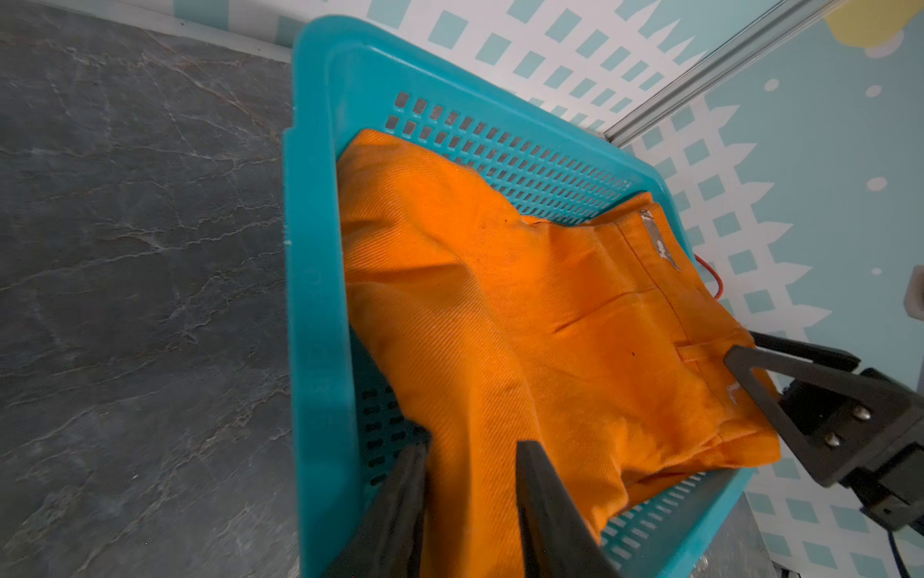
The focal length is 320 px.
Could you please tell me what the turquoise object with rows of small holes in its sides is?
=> A plastic basket
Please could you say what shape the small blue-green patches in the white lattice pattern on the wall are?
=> Roughly square
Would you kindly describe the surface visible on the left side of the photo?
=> Dark, marble-look surface
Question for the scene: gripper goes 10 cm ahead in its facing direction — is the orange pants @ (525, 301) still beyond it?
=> Yes.
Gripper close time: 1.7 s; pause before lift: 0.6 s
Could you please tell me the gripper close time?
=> The gripper close time is 1.7 s.
